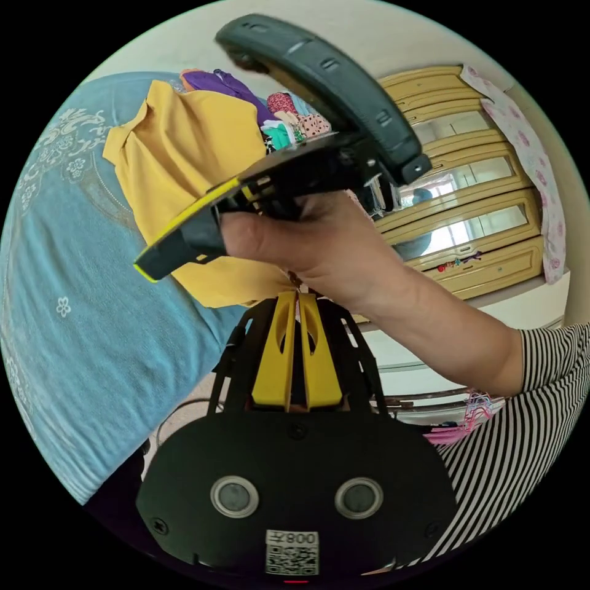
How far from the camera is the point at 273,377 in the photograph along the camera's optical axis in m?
0.068

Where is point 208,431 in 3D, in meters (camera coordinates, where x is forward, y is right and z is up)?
(0.044, -0.030, -0.045)

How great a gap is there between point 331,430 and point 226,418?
0.117ft

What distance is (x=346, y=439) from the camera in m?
0.044

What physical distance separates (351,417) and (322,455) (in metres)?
0.016

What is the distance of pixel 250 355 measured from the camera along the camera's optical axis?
7.6cm

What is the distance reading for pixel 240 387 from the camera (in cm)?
6.4

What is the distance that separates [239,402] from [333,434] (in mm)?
37

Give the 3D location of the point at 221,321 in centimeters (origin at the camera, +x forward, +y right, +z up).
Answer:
(26.0, -12.0, -3.3)

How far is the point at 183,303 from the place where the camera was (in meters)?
0.216

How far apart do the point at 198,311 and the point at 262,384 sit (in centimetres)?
21.5

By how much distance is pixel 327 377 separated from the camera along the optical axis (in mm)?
69

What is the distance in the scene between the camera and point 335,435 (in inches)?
1.77

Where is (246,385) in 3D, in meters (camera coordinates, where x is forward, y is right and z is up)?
(0.064, -0.020, -0.035)

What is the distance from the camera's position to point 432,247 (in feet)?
3.176

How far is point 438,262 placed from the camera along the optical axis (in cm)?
96.7
